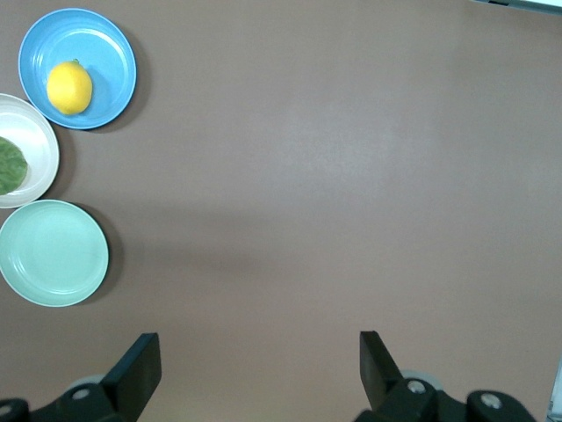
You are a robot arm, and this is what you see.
Question: Suppose the blue plate at (67, 34) gets the label 'larger item' and the lemon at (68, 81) gets 'smaller item'. Is that labeling mistaken?
Answer: no

Question: Which way should the blue plate at (67, 34) slide to reach the nearer side edge of the photo, right or left?
Answer: left

Question: Suppose a robot drags the blue plate at (67, 34) a little to the right. Relative to the image, is that toward the centre or away from the centre?
Answer: toward the centre

Question: If someone wrote a plus sign in front of their answer for the length of the blue plate at (67, 34) minus the length of the lemon, did they err?
Answer: no

